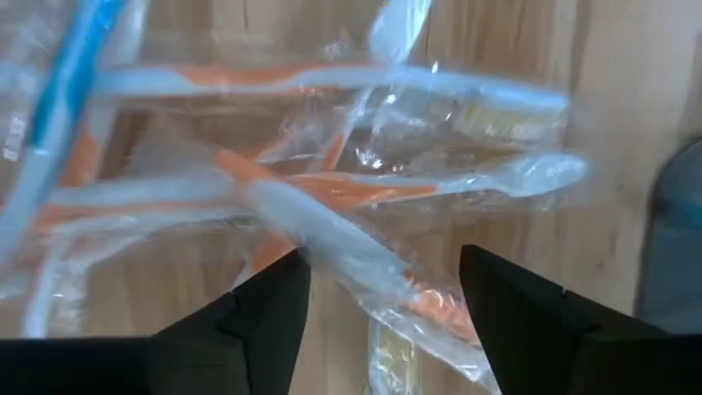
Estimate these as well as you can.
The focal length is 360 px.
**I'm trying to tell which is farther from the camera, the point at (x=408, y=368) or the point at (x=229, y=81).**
It would be the point at (x=408, y=368).

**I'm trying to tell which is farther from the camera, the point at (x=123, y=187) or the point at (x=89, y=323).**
It would be the point at (x=89, y=323).

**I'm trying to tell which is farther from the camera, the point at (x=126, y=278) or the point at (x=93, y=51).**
It would be the point at (x=126, y=278).

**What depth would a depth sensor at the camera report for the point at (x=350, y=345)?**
I'd estimate 5.4 in.

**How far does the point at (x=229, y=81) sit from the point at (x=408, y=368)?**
The distance is about 4.8 in.

